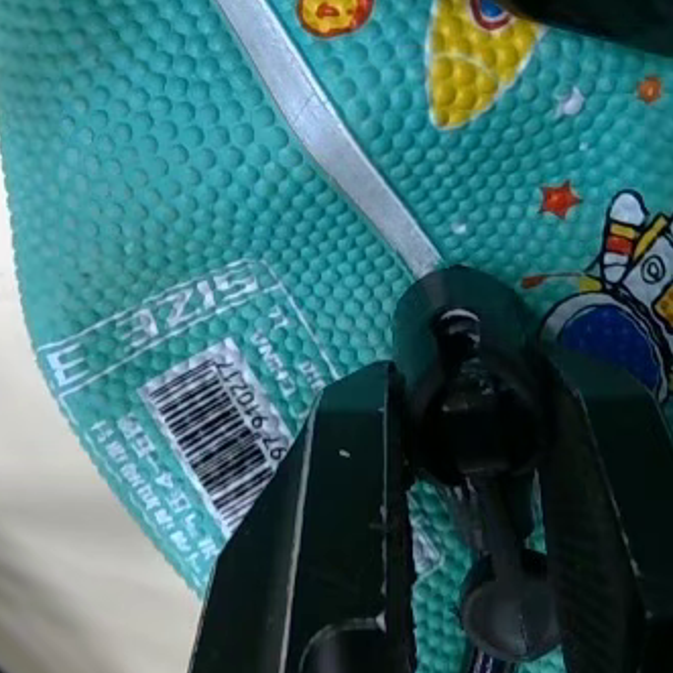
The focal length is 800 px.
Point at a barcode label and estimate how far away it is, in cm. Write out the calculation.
Pixel: (210, 407)
Opposite edges: (181, 463), (273, 407)
Span in pixels = √((273 − 181)² + (463 − 407)²) = 108 px
Actual span ≈ 1.5 cm
Depth = focal length × actual span ÷ span in pixels = 800 × 1.5 ÷ 108 = 11.1 cm
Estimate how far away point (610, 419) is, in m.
0.078
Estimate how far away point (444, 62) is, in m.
0.100
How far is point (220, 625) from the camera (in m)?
0.063
